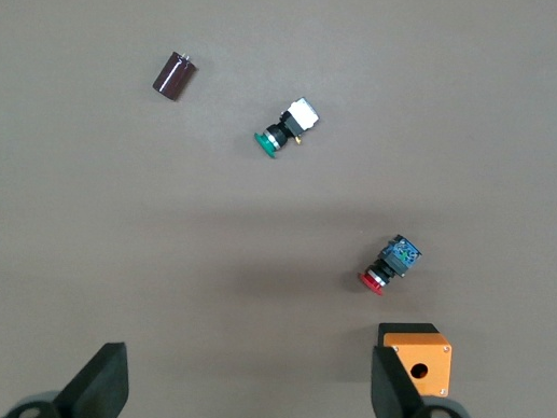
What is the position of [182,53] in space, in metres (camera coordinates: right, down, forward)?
(-0.120, -0.195, 0.517)

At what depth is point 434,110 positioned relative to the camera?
1.726 ft

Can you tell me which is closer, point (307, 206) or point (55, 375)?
point (307, 206)

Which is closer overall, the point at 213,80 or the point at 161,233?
the point at 213,80

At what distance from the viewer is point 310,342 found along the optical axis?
58.0 centimetres

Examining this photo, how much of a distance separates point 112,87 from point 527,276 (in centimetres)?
60.2

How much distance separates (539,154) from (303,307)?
369 millimetres

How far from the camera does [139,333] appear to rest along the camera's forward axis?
1.906 feet

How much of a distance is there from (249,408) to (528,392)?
15.67 inches

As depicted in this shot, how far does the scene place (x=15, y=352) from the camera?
0.588 meters

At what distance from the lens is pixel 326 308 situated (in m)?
0.572

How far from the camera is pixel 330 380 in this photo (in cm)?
59.0

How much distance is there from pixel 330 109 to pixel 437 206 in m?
0.191

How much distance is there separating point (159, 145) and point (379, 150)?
0.283 metres

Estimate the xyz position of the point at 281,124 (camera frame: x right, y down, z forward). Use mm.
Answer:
(4, -104, 511)

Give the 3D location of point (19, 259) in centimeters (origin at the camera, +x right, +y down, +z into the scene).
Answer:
(-35.1, 6.8, 56.5)

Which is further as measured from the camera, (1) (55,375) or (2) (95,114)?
(1) (55,375)

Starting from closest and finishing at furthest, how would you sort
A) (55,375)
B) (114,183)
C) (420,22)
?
(420,22)
(114,183)
(55,375)

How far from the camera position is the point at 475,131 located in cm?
53.0

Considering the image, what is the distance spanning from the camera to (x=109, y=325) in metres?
0.580

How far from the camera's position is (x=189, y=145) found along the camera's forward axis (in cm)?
53.7

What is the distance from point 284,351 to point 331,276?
126 millimetres

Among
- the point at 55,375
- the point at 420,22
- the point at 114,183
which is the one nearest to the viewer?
the point at 420,22
